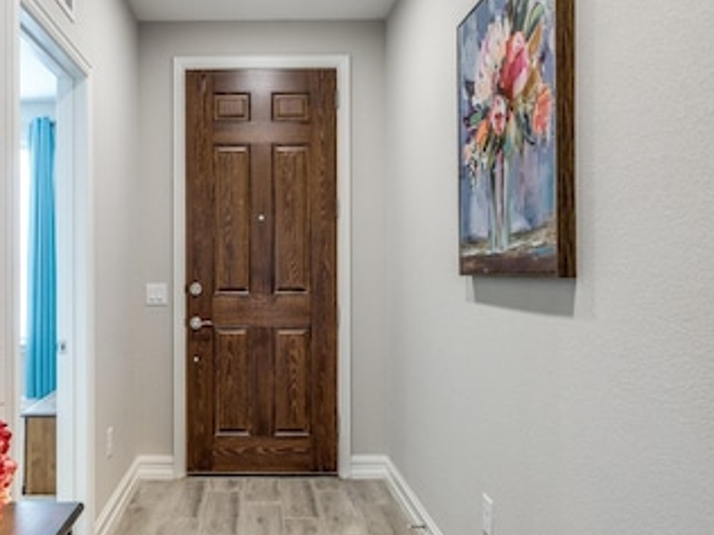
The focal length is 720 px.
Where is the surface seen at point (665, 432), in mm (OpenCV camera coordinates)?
(550, 300, 1422)

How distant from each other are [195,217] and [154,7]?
3.81ft

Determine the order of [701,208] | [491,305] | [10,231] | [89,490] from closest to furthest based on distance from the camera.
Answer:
1. [701,208]
2. [10,231]
3. [491,305]
4. [89,490]

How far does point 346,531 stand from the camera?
329 centimetres

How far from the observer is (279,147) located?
13.4 feet

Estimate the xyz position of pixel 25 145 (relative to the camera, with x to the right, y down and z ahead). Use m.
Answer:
(-2.72, -1.00, 5.57)

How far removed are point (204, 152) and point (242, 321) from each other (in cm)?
99

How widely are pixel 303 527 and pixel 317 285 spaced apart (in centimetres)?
135

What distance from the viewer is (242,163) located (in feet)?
13.2

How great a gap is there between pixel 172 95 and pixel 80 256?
1517 mm

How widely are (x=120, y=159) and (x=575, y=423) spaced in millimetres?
2544

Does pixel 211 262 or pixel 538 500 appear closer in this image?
pixel 538 500

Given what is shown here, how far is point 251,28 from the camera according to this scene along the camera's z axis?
4.05m

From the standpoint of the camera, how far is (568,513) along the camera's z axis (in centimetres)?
183

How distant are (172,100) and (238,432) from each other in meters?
1.93

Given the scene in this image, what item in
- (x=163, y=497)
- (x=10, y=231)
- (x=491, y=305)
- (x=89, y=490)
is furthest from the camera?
(x=163, y=497)

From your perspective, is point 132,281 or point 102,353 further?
point 132,281

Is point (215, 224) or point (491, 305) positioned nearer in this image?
point (491, 305)

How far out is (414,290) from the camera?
3.43 m

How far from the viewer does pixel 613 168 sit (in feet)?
5.32

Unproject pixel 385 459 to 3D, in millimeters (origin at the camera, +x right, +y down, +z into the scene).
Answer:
(138, 1087, 4174)

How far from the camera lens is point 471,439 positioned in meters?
2.60

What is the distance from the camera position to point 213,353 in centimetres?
403
